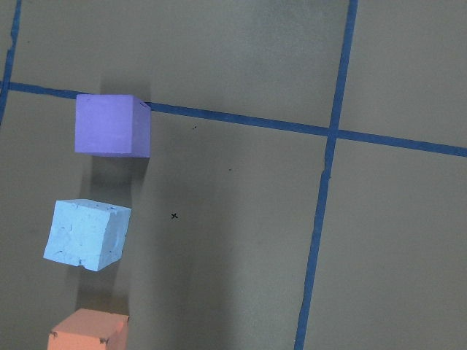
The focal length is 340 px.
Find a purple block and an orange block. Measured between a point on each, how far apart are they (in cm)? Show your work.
Purple block: at (112, 127), depth: about 33.9 cm
Orange block: at (90, 329), depth: about 34.7 cm
Offset in the image plane: about 20.9 cm
Depth offset = 34.7 - 33.9 = 0.8 cm
Distance = sqrt(offset in the image plane^2 + depth offset^2) = sqrt(20.9^2 + 0.8^2) = 20.9 cm
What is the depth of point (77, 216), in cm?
34.0
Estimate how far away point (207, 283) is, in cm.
38.8
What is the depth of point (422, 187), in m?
0.377
